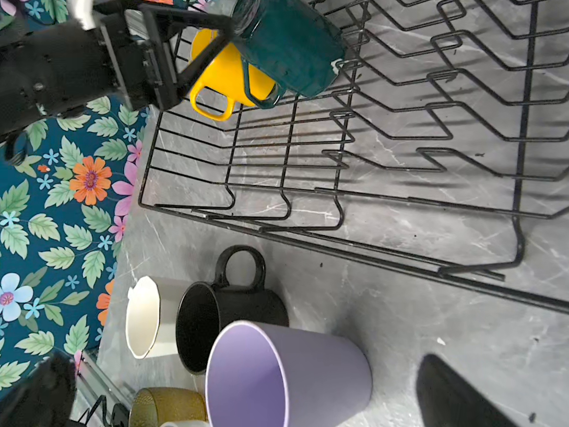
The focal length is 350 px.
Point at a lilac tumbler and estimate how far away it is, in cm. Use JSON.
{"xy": [287, 379], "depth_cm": 22.6}
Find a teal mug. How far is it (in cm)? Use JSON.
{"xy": [287, 39], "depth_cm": 33.7}
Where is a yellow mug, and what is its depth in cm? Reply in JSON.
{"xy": [222, 76], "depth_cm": 42.7}
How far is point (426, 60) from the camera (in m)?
0.34
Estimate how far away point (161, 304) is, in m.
0.39
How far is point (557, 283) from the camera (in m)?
0.23
